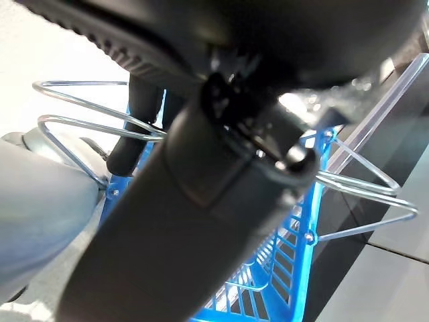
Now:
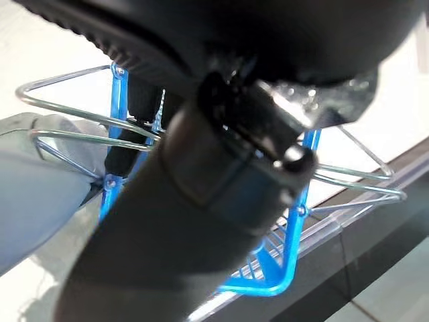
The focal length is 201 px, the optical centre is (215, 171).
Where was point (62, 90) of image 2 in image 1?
[28, 123]
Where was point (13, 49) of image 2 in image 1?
out of view
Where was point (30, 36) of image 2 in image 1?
out of view
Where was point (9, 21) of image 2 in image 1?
out of view
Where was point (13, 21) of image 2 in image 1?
out of view
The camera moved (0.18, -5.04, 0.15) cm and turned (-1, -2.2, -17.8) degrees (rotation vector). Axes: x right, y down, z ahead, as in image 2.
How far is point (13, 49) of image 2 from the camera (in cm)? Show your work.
In image 1: out of view, so can't triangulate
Depth by eye ≈ 40.4 cm
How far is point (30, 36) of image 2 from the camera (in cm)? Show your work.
In image 1: out of view, so can't triangulate
Depth by eye ≈ 41.1 cm
